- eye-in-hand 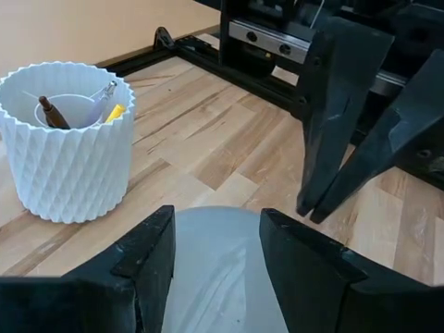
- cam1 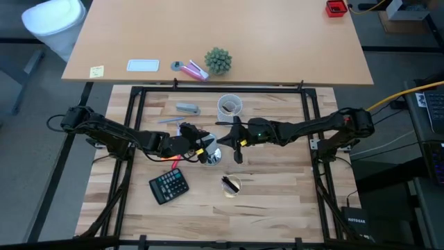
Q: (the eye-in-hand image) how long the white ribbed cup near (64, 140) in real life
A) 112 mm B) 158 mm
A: B
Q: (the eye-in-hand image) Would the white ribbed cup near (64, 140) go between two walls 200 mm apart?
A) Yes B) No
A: A
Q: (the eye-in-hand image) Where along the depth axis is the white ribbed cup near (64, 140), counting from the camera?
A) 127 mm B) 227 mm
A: B
